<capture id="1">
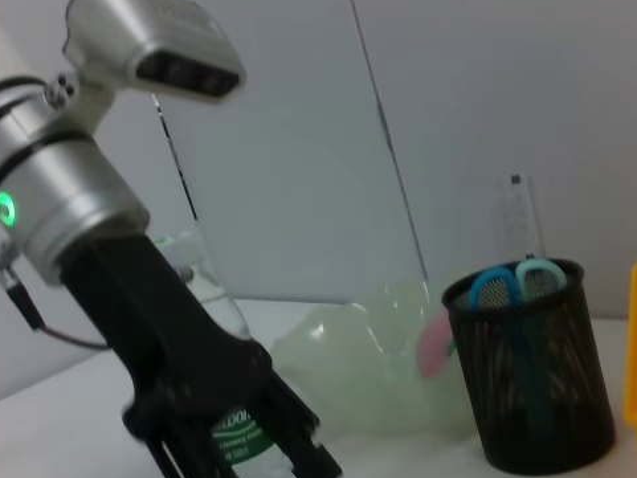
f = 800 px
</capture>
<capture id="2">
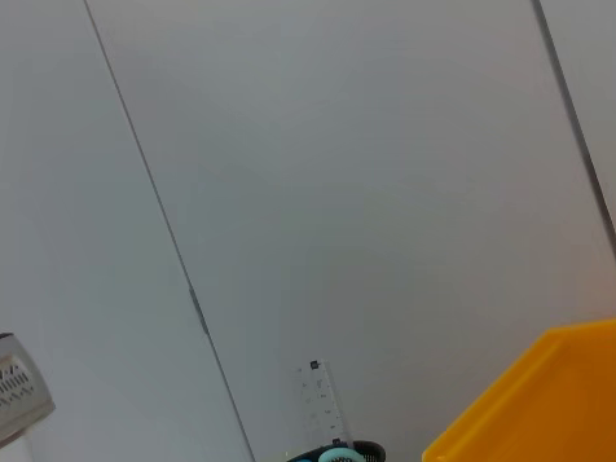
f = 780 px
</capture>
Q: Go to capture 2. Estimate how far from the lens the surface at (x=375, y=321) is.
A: 63.6 cm
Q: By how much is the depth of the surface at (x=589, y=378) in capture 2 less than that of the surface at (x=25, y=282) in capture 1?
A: 47.3 cm
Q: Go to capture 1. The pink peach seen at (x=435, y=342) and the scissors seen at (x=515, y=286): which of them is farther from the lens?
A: the pink peach
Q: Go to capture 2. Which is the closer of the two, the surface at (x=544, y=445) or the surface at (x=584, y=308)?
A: the surface at (x=544, y=445)
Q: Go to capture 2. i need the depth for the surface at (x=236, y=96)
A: 66.1 cm
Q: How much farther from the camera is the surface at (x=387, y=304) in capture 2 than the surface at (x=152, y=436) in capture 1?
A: 25.9 cm
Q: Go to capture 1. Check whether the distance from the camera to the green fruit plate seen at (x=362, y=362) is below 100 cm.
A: yes
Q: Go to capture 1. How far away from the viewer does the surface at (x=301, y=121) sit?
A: 86.2 cm
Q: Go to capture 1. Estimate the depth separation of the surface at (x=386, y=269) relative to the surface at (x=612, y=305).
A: 19.7 cm
